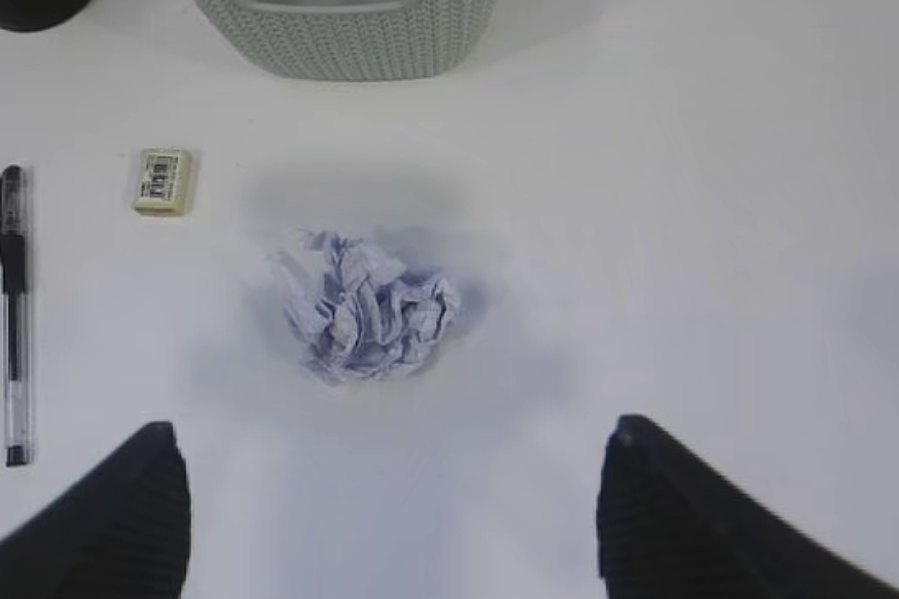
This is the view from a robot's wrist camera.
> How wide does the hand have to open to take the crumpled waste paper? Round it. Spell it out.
Seven centimetres.
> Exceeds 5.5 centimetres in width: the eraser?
No.
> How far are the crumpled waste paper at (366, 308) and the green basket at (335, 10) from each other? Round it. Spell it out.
Twelve centimetres.
